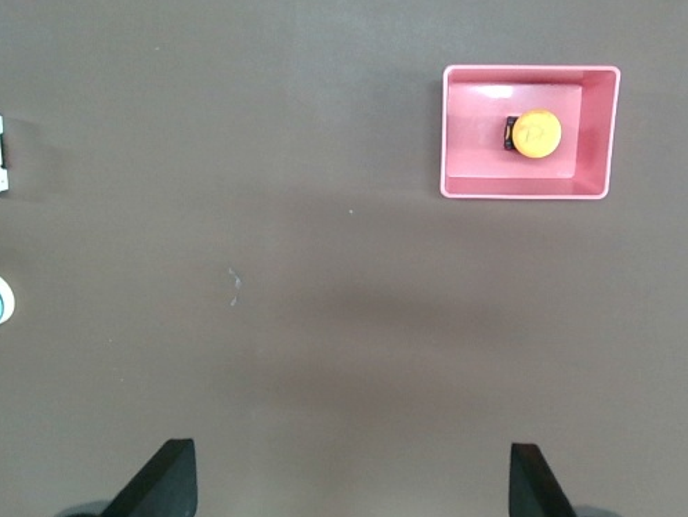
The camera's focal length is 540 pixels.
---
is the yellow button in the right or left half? Right
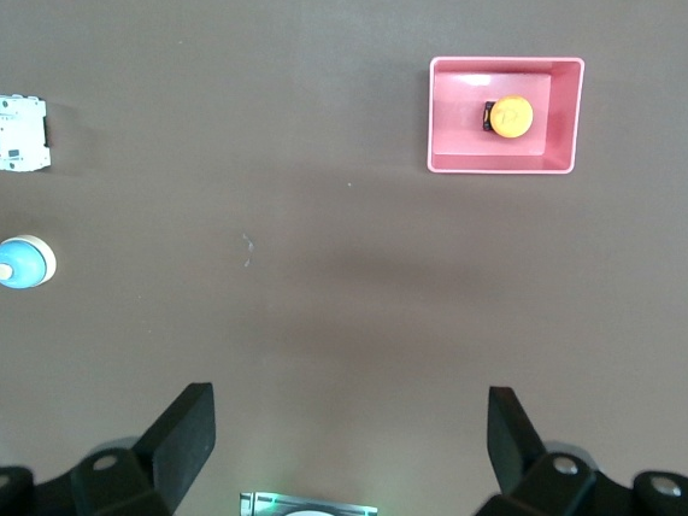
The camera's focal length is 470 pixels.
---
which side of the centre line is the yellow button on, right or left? Right
